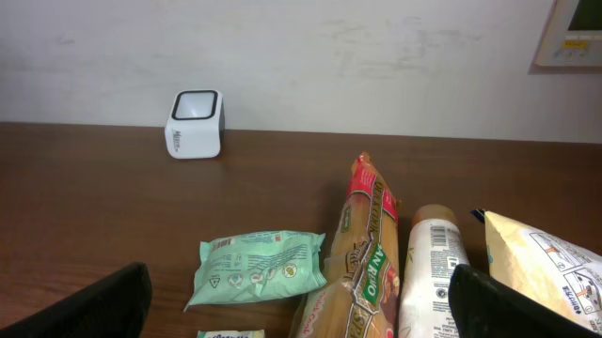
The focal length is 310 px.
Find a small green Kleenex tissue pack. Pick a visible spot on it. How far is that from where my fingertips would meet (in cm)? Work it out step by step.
Where the fingertips would meet: at (297, 279), depth ≈ 9.5 cm
Small green Kleenex tissue pack: at (260, 266), depth ≈ 27.8 cm
Forward = object depth - fingertip depth = 27.8 - 9.5 = 18.3 cm
Right of the fingertips ≈ -3.5 cm
Down from the fingertips ≈ 5.5 cm
Total distance = √(forward² + right² + down²) = √(18.3² + (-3.5)² + 5.5²) = 19.4 cm
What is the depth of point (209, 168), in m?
0.502
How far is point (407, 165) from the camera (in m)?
0.504
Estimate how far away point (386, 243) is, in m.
0.282
